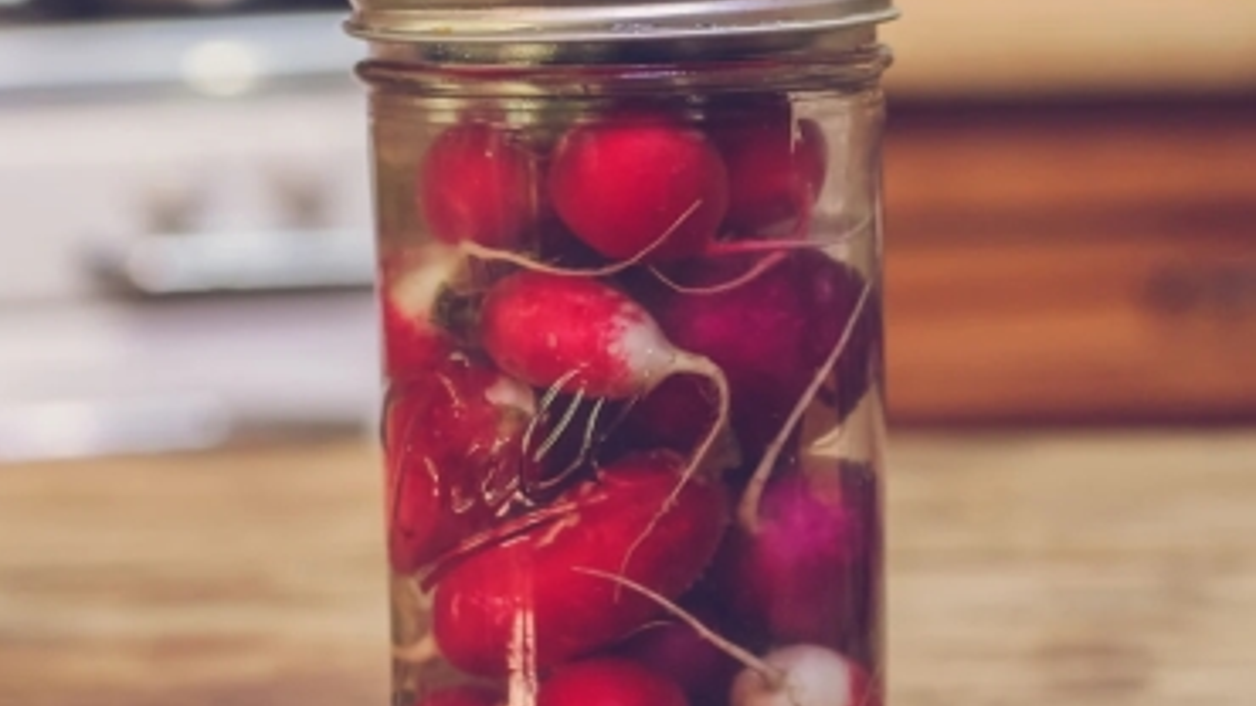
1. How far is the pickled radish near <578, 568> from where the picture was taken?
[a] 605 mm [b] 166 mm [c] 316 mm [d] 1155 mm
[a]
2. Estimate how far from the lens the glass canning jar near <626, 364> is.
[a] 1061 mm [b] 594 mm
[b]
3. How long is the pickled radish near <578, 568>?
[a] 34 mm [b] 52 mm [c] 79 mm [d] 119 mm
[b]
